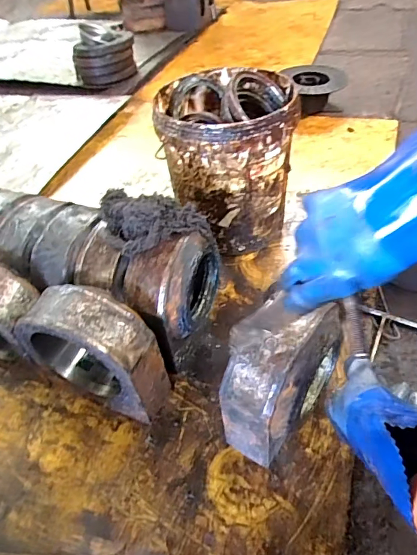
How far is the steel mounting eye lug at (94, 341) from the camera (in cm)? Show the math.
Edges: (25, 313), (167, 399)
Actual size ≈ 28.3 cm
Size in the image = sqrt((167 - 25)^2 + (399 - 313)^2) = 166 px
Focal length ≈ 410 px
Distance = focal length * actual size / size in the image = 410 * 28.3 / 166 = 69.9 cm
